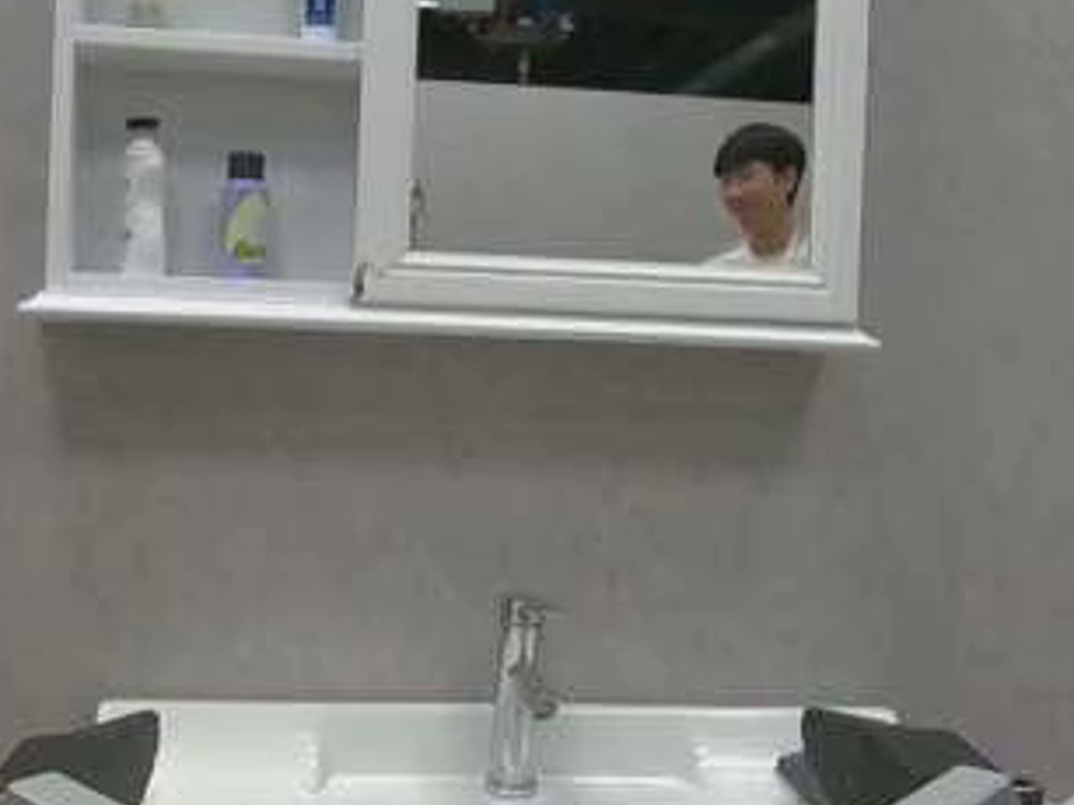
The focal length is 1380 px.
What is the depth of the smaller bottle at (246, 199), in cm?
128.1
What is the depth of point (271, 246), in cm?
128.7
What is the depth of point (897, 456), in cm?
141.8
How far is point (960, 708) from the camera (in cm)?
143.8
